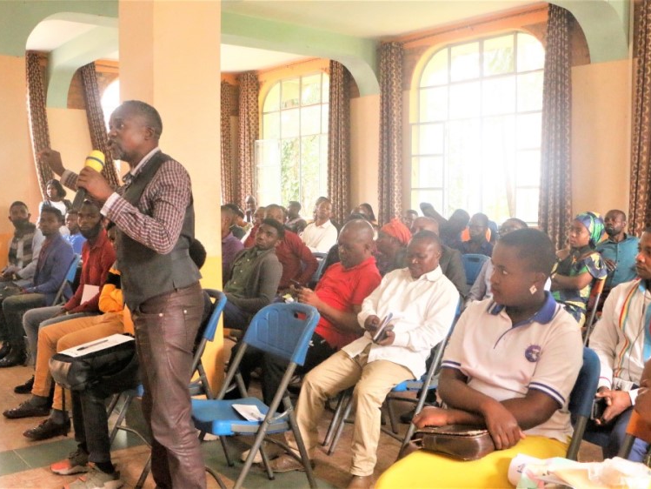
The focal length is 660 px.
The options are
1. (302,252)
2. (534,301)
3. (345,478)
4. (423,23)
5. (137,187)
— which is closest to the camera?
(534,301)

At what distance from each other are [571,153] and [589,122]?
1.27 ft

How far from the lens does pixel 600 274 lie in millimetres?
4224

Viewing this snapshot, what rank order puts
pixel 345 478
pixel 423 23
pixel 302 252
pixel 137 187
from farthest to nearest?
pixel 423 23 → pixel 302 252 → pixel 345 478 → pixel 137 187

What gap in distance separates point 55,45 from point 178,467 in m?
9.18

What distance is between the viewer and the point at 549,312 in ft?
6.62

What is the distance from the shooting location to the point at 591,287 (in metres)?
4.48

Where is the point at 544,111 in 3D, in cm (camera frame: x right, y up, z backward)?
(249, 151, -747)

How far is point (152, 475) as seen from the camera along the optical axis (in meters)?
2.91

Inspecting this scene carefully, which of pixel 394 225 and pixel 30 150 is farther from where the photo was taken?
pixel 30 150

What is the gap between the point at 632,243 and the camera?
510 centimetres

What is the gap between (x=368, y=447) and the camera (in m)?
2.92

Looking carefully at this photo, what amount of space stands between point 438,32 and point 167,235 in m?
7.30

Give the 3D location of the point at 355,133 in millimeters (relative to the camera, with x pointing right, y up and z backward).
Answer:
(464, 1689, -10021)

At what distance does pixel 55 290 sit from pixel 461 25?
600 centimetres

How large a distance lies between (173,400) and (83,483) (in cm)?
88

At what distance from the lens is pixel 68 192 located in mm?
9726

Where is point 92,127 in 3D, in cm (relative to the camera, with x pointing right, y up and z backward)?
(-385, 194, -1091)

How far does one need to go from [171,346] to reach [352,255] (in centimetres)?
153

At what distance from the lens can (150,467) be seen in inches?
116

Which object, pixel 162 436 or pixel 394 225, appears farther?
pixel 394 225

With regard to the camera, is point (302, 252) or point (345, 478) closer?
point (345, 478)

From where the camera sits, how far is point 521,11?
7775 millimetres
